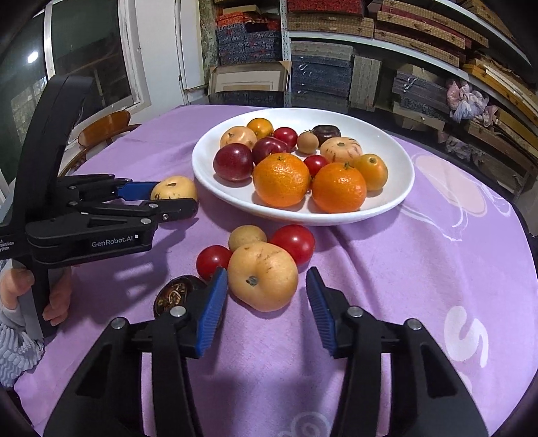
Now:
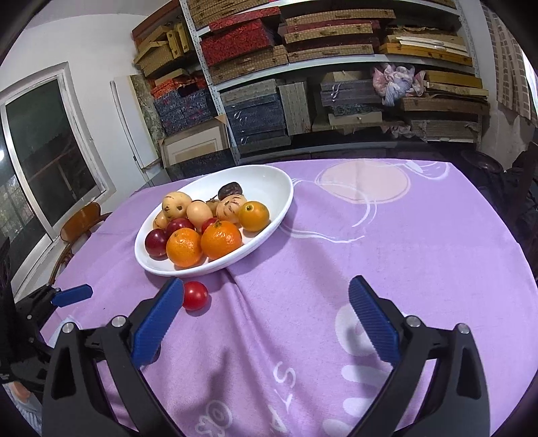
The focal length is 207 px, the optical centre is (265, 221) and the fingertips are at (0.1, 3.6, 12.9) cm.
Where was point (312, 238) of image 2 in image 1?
[427, 223]
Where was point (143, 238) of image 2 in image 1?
[205, 153]
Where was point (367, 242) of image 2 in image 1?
[462, 246]
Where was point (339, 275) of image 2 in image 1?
[453, 273]
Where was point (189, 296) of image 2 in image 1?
[292, 244]
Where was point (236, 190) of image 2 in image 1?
[336, 135]
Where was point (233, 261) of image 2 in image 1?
[353, 220]
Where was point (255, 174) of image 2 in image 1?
[359, 128]
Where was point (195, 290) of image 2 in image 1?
[301, 239]
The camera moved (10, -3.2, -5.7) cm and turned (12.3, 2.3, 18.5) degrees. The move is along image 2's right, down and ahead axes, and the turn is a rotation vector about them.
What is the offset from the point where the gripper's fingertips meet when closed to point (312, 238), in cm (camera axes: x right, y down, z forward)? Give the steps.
Match in image 1: (427, 223)
Lens distortion: too large to triangulate
Depth ≈ 22.9 cm
Right of the camera = (x - centre x) · depth / focal length = (312 - 265) · 22.9 / 207 = 5.2 cm
Down from the camera = (y - centre y) · depth / focal length = (238 - 221) · 22.9 / 207 = 1.9 cm
From the fingertips = (right, down, depth) - fingertips = (5.2, 1.9, 22.9) - (0.1, 3.6, 12.9) = (5.1, -1.7, 10.0) cm
If I closed now, would that point be between the fingertips? no
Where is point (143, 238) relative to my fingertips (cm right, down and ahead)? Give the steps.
Match in image 1: (205, 153)
Lens distortion: too large to triangulate
Depth ≈ 29.1 cm
Right of the camera ≈ -19.8 cm
Down from the camera ≈ 2.8 cm
From the fingertips = (right, down, depth) - fingertips = (-19.8, 2.8, 29.1) - (0.1, 3.6, 12.9) = (-19.9, -0.8, 16.2) cm
If I closed now, would that point be between the fingertips? no
